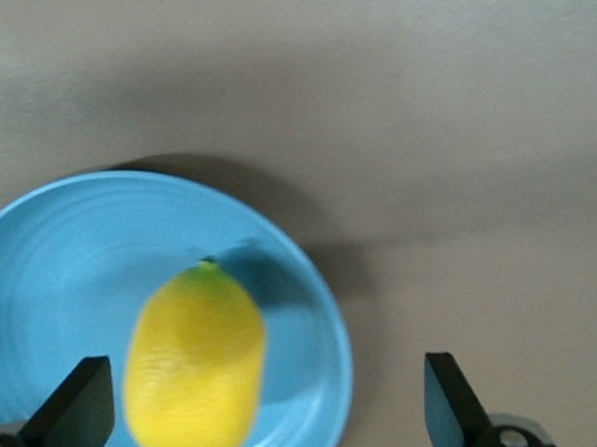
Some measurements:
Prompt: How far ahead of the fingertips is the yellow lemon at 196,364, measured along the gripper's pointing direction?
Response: Counting only the direction the gripper points, the yellow lemon at 196,364 is ahead of the jaw tips by 4cm.

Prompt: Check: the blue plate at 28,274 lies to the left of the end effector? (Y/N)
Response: Y

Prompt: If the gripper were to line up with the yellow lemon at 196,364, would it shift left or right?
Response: The yellow lemon at 196,364 is positioned to the gripper's left.

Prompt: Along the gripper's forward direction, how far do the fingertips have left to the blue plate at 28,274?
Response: Ignoring sideways offset, the blue plate at 28,274 is ahead of the fingertips along the gripper's pointing direction by 10cm.

